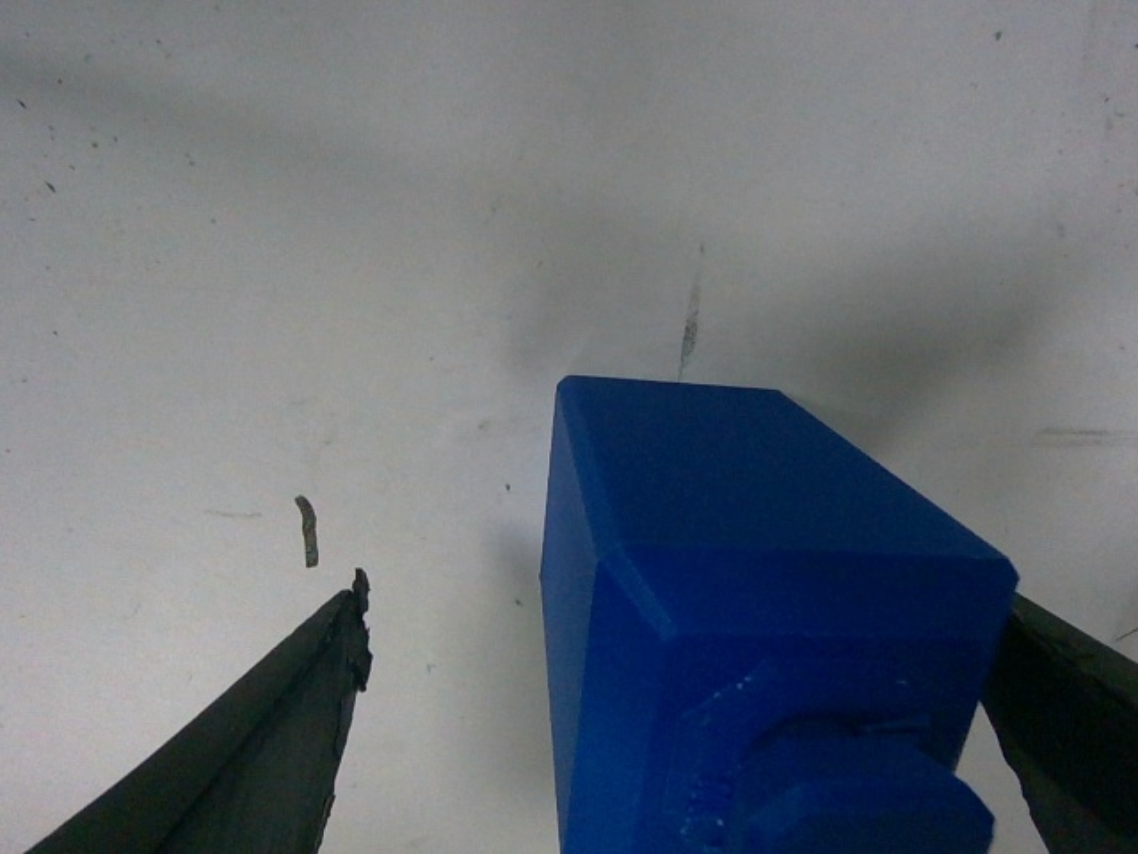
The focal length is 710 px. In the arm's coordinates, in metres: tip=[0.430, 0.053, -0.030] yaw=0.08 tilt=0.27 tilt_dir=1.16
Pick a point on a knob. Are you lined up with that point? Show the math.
Knob: pixel (856, 803)
Where the gripper would land: (625, 594)
Offset right in the image ~ 0.012 m
Offset up in the image ~ 0.001 m
Image right, in the arm's axes = (cos(yaw), sin(yaw)) = (cos(0.08), sin(0.08)) = (0.997, 0.080)
Image up, in the arm's axes = (-sin(yaw), cos(yaw)) = (-0.080, 0.997)
Move = offset right * image right + offset up * image up = 0.012 * (0.997, 0.080) + 0.001 * (-0.080, 0.997) = (0.012, 0.002) m
Target = tip + move = (0.430, 0.053) + (0.012, 0.002) = (0.442, 0.055) m
Length of the move = sqrt(0.012**2 + 0.002**2) = 0.012 m
Lined up (within 0.02 m)? 0.012 < 0.02, so yes
